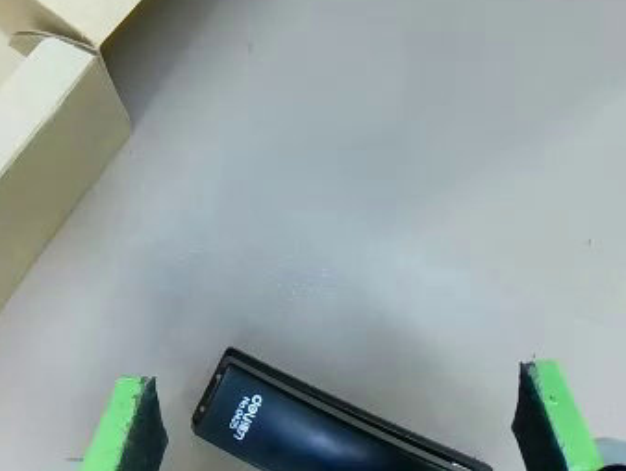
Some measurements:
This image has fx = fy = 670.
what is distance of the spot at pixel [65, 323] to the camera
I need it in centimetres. I'd estimate 24.6 centimetres.
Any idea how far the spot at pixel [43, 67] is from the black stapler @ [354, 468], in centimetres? Looks like 15.6 centimetres.
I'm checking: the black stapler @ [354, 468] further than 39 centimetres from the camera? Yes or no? no
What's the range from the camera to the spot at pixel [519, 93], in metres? Around 0.278 metres.
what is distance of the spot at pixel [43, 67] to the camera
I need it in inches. Its depth is about 6.7 inches.
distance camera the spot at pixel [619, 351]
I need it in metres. 0.274 metres.
